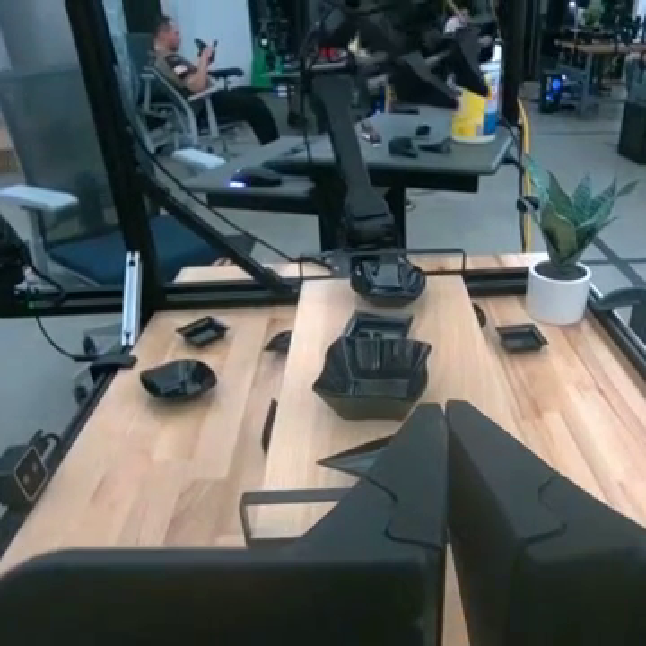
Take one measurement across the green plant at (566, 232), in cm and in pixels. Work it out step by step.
True size ≈ 13.8 cm
Edges: (558, 273), (578, 183)
Apparent size = sqrt((578 - 558)^2 + (273 - 183)^2) = 92 px
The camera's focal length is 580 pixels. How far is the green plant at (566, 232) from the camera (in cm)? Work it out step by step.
Depth = focal length * true size / apparent size = 580 * 13.8 / 92 = 87.0 cm
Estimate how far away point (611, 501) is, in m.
0.589
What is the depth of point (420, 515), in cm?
6.4
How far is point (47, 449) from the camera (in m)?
0.635
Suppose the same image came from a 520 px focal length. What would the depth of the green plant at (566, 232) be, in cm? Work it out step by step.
Depth = focal length * true size / apparent size = 520 * 13.8 / 92 = 78.0 cm
